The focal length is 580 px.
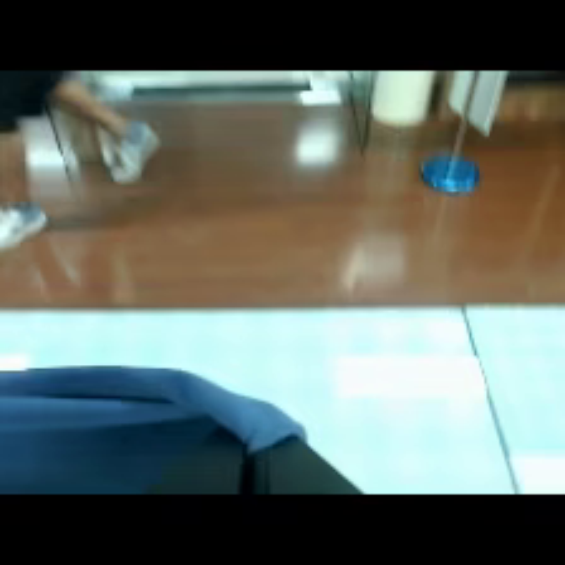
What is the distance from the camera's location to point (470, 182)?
108.1 centimetres
